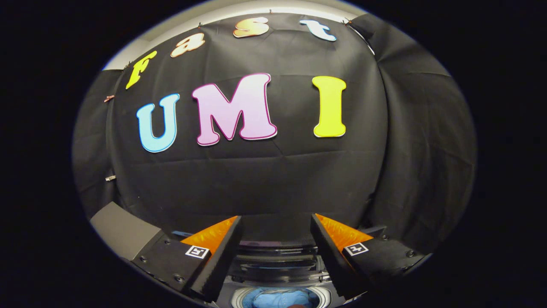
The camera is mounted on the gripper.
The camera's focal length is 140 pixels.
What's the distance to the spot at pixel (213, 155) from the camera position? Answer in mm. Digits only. 555
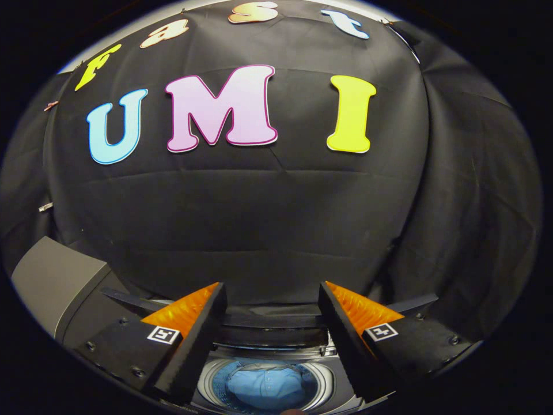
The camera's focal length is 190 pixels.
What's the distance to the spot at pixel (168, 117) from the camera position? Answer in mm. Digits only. 454
